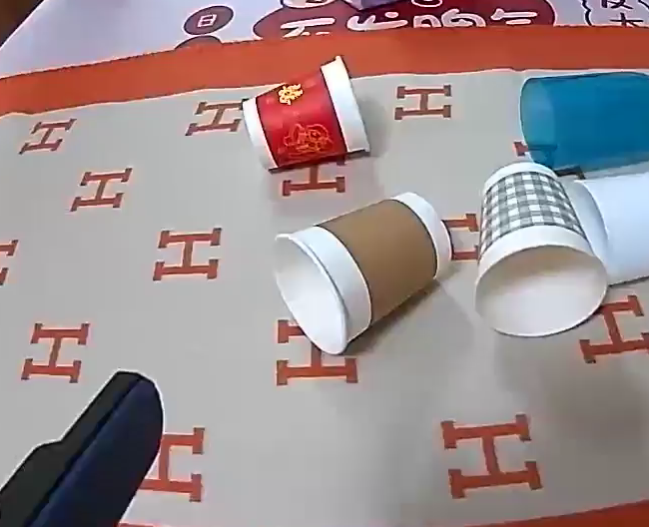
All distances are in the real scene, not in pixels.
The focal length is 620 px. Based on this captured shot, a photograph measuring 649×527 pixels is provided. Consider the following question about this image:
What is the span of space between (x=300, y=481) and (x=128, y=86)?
1.373 ft

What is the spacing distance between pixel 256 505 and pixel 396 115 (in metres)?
0.315

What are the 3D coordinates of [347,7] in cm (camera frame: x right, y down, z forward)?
(2.0, -26.8, 60.9)

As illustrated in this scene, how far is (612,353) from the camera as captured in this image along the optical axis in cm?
32.0

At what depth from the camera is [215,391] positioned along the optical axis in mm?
344

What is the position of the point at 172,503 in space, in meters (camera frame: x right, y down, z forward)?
(-0.083, 0.127, 0.303)

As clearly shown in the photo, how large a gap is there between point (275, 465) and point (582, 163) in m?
0.283

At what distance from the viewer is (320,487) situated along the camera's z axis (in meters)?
0.301

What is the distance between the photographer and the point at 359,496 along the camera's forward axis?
0.966 ft

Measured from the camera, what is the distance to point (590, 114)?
374 mm

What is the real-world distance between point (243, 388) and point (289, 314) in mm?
55

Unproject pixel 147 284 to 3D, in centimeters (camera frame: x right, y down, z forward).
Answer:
(-11.9, 1.6, 39.9)

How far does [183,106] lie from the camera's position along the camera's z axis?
0.523 metres

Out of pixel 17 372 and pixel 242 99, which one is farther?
pixel 242 99

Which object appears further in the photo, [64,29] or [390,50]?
[64,29]

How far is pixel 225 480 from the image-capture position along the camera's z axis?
309mm

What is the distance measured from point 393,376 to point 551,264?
0.105 meters

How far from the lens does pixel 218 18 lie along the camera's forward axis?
0.625m

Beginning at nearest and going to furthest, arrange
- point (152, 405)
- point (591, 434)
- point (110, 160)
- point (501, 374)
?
1. point (152, 405)
2. point (591, 434)
3. point (501, 374)
4. point (110, 160)

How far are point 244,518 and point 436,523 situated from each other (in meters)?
0.096

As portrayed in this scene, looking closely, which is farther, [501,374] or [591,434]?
[501,374]

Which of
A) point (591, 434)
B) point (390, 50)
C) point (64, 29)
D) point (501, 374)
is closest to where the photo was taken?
point (591, 434)

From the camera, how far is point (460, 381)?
0.326 m
